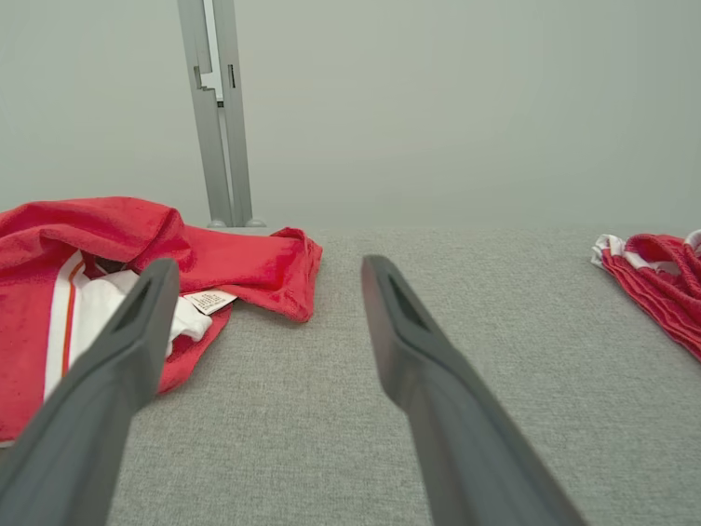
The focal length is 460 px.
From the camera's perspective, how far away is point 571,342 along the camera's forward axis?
0.333 m

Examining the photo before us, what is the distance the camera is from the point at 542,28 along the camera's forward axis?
671mm

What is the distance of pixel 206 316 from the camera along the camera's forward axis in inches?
11.81

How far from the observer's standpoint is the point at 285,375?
0.286 m

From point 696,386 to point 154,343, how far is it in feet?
1.070

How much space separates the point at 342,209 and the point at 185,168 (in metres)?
0.276

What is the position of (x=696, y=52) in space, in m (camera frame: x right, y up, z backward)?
(0.471, 0.291, -0.702)

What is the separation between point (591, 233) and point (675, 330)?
15.8 centimetres

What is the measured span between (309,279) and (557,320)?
6.73 inches

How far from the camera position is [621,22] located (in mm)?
675

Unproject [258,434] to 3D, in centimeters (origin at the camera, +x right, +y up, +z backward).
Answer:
(-5.0, -9.2, -24.9)

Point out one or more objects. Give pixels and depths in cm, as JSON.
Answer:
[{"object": "garment", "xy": [31, 311], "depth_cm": 23.7}]

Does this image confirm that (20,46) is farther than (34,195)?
No

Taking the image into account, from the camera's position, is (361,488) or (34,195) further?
(34,195)

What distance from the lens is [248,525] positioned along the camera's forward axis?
211 mm

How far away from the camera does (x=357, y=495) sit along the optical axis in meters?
0.228

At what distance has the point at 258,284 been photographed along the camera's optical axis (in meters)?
0.348

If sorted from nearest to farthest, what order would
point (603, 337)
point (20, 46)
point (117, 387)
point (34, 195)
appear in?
1. point (117, 387)
2. point (603, 337)
3. point (20, 46)
4. point (34, 195)
